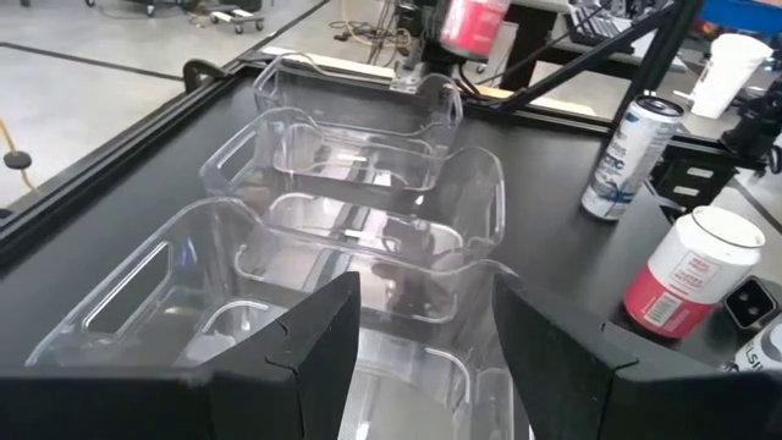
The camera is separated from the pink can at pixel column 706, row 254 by 322 mm.
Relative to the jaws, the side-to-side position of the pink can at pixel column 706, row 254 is 246 mm to the right.
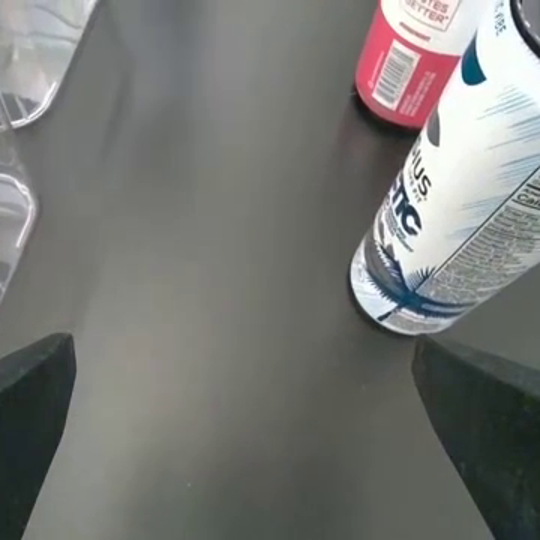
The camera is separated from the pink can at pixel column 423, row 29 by 217 mm.
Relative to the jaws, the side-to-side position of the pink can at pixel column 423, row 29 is 89 mm to the right.
